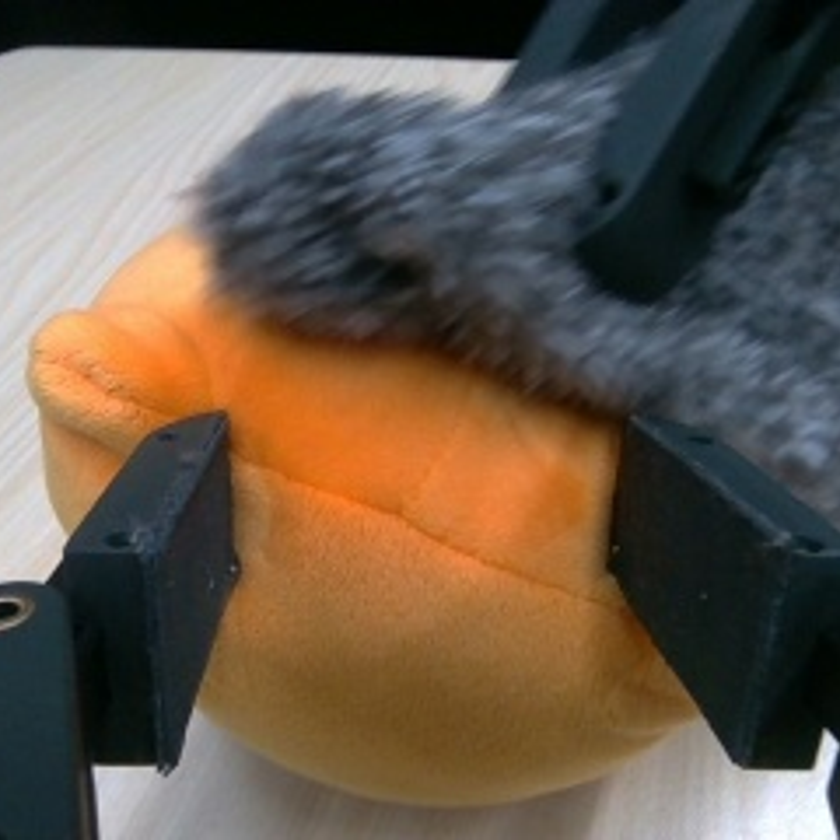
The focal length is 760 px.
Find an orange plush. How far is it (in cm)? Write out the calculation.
Location: (435, 670)
Edges: (265, 752), (439, 355)
Apparent size = √((439 - 265)² + (752 - 355)²) = 433 px
Actual size ≈ 6.0 cm
Distance = focal length · actual size / apparent size = 760 · 6.0 / 433 = 10.5 cm
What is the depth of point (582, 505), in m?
0.09
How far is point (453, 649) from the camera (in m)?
0.10
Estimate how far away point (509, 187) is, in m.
0.09
